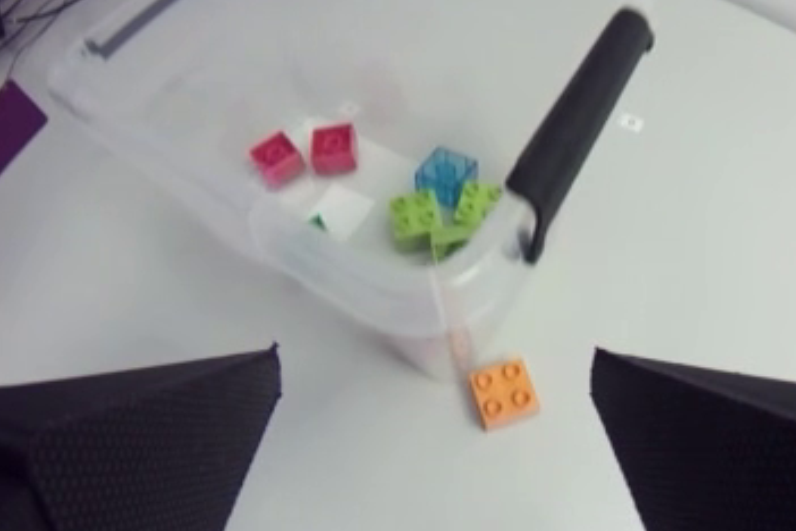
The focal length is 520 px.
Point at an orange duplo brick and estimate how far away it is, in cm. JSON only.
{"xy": [504, 395], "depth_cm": 26.8}
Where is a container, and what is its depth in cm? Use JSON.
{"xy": [363, 19], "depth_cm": 32.0}
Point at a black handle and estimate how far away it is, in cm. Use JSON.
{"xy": [556, 153], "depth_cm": 14.5}
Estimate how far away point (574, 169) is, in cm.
15.1
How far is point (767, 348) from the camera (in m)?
0.281
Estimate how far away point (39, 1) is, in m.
0.772
